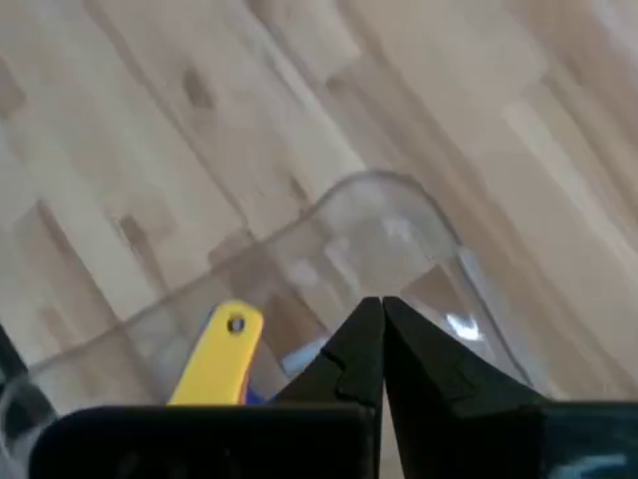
Give the depth of point (269, 206) relative to the camera.
307 mm
How much more distant than point (358, 153) is point (110, 21)?
46 mm
If I'm looking through this camera, how far away is point (180, 53)?
322 mm
Please tell me the depth of point (569, 112) as seen from the camera.
257 mm
What is the distance between point (358, 153) and point (569, 112), measured point to point?
134 mm
